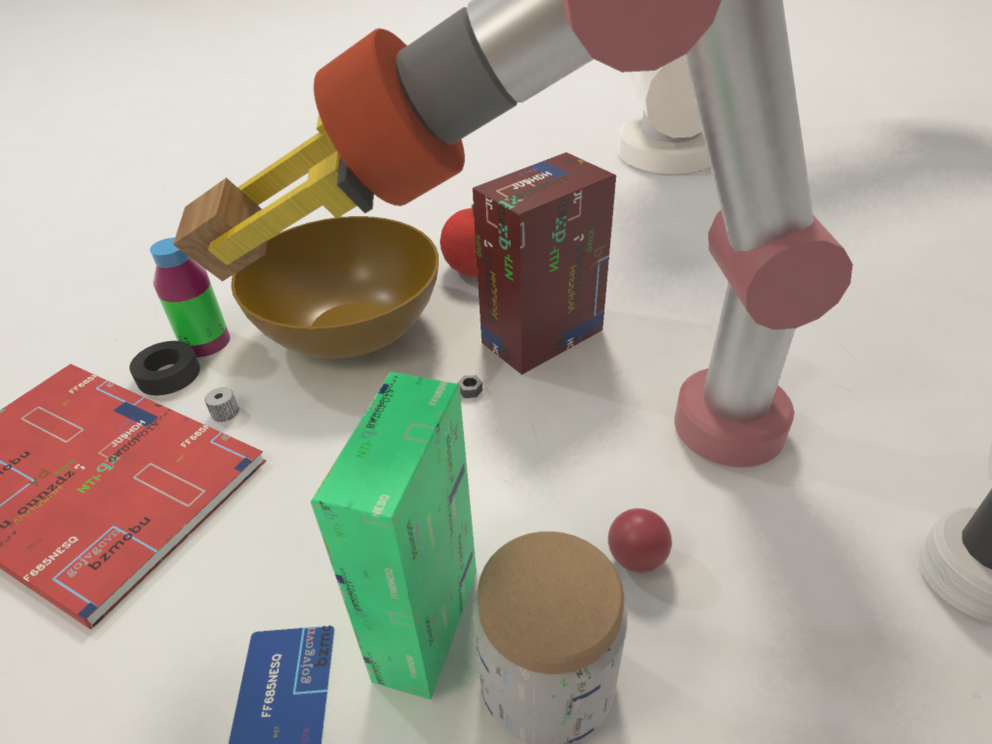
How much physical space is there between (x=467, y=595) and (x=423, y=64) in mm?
324

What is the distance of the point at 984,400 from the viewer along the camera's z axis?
1.922ft

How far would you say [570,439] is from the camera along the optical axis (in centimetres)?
56.8

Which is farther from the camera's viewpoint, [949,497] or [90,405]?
[90,405]

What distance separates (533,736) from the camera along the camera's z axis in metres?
0.378

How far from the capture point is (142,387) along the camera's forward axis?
2.044 feet

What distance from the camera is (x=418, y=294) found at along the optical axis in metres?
0.602

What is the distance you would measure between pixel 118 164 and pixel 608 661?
39.94 inches

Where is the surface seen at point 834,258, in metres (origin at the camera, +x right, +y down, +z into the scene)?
(0.208, -0.070, 0.421)

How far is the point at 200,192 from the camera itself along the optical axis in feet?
3.065

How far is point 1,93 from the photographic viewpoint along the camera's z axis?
1.269 m

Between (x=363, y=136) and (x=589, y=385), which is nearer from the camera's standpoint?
(x=363, y=136)

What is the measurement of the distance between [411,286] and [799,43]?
42.61 inches

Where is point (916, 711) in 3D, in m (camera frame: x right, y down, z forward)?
(0.244, 0.197, 0.398)

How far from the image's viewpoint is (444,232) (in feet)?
2.381

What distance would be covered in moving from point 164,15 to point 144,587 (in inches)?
64.97

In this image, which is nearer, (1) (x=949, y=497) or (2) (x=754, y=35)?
(2) (x=754, y=35)
